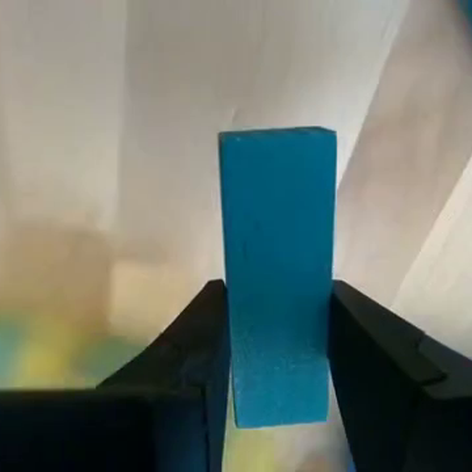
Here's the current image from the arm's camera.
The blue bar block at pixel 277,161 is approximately 0.9 inches in width.
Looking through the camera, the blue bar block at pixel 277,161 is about 3.3 inches away.
